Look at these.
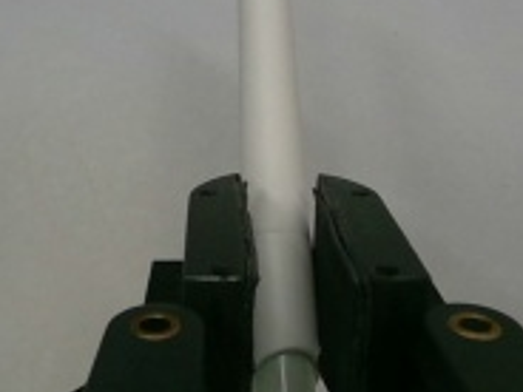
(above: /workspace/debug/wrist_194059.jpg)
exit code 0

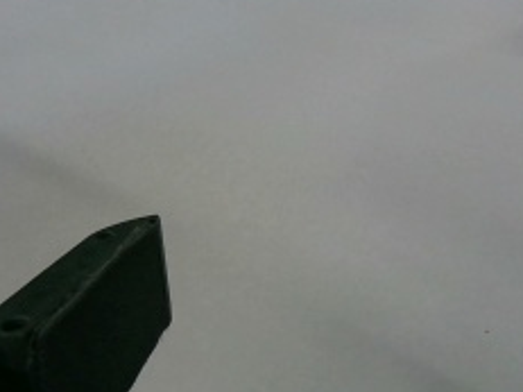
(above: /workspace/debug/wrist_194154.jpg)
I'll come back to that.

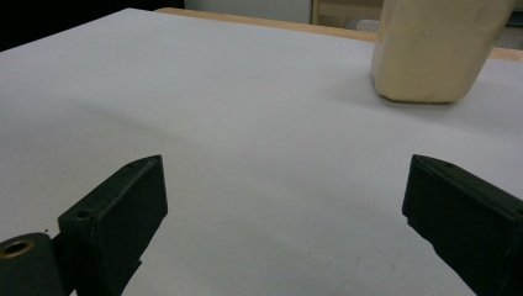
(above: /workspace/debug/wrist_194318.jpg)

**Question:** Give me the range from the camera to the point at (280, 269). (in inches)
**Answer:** About 5.8 inches

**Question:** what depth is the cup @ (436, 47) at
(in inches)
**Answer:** About 8.3 inches

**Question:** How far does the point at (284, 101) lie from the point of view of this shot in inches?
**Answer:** About 10.7 inches

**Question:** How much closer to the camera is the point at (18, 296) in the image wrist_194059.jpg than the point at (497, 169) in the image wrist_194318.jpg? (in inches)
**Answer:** 1.0 inches

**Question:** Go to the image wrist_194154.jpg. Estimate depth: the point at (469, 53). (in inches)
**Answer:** About 9.9 inches

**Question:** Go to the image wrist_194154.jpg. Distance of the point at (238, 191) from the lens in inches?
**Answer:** About 8.6 inches

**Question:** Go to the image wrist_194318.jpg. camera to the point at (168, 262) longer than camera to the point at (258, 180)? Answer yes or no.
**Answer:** No

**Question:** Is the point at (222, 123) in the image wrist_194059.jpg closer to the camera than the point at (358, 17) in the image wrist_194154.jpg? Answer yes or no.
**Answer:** Yes

